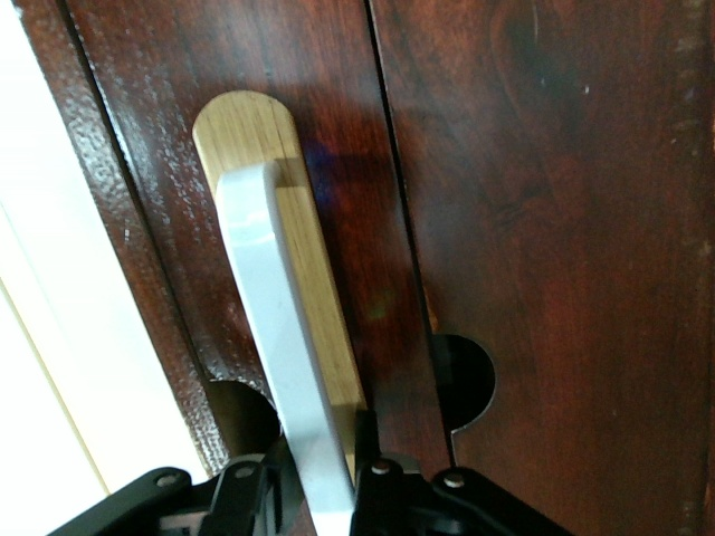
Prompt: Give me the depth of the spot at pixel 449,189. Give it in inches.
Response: 5.4 inches

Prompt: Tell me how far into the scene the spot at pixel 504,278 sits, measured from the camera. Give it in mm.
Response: 147 millimeters

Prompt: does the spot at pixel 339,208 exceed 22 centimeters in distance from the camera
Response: no

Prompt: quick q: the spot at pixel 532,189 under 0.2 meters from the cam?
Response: yes

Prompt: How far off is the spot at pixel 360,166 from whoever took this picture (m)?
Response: 0.133 meters

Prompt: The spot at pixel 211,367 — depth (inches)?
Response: 6.2 inches

